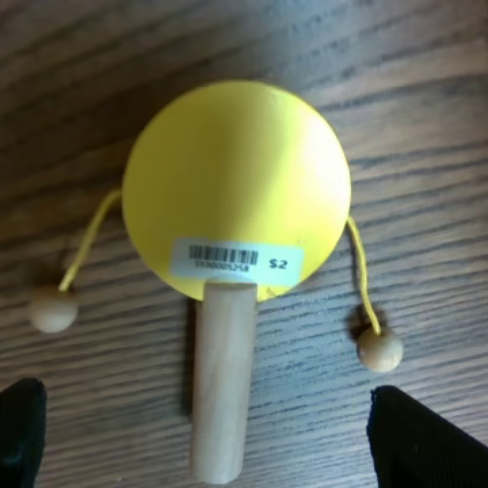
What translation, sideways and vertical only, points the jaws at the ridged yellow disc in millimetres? Right: 7 millimetres, then up: 42 millimetres.
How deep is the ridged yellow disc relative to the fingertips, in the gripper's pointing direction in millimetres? 19 millimetres.
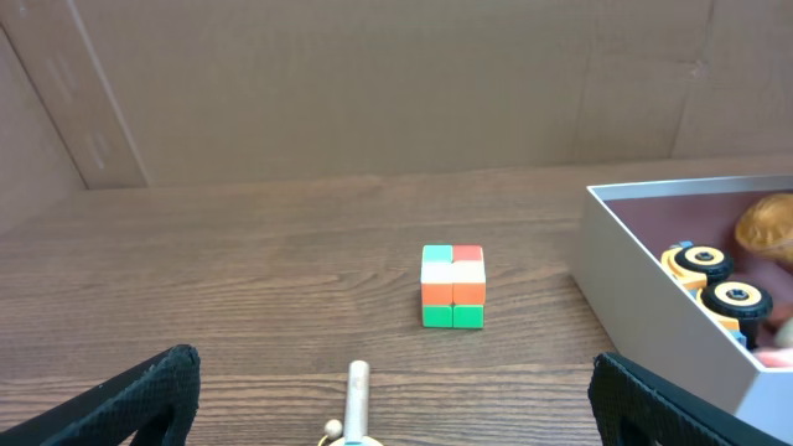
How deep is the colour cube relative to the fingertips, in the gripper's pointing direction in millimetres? 203 millimetres.
